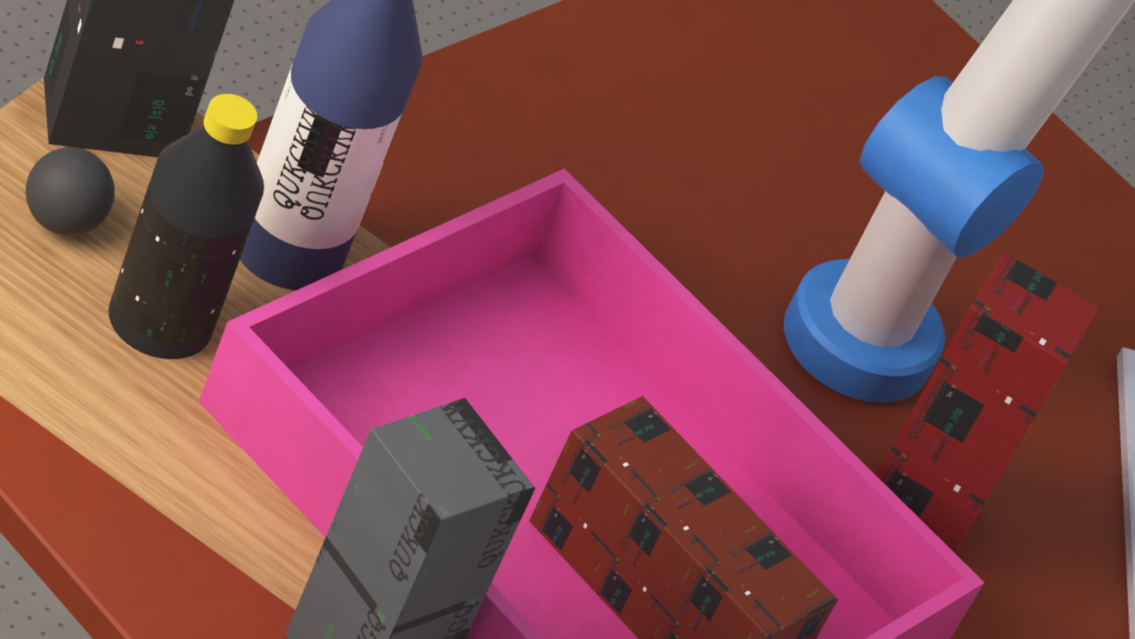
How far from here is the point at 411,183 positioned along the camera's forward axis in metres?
2.622

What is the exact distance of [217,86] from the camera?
3.980 m

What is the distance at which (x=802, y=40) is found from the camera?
9.378ft

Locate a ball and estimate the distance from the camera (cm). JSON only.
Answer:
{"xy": [70, 191], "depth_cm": 244.6}

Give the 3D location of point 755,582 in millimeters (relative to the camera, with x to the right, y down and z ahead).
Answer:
(114, 159, 2336)

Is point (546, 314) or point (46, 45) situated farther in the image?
point (46, 45)

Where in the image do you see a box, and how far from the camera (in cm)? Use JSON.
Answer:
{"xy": [416, 532], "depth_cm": 217.7}

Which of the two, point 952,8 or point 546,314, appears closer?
point 546,314

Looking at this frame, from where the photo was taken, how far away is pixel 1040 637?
2512 mm

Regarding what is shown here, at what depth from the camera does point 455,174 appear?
2.641 m

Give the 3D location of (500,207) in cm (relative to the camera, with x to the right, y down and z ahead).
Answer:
(-4.4, -7.3, 251.9)

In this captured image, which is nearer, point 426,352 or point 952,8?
point 426,352

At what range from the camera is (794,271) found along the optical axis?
8.798 ft

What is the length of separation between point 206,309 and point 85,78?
0.191 meters

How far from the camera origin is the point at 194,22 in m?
2.475

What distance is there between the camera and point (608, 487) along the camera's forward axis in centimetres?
236.9

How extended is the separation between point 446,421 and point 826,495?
1.198ft

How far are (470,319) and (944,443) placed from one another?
12.71 inches

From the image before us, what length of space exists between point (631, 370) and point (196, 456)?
12.72 inches
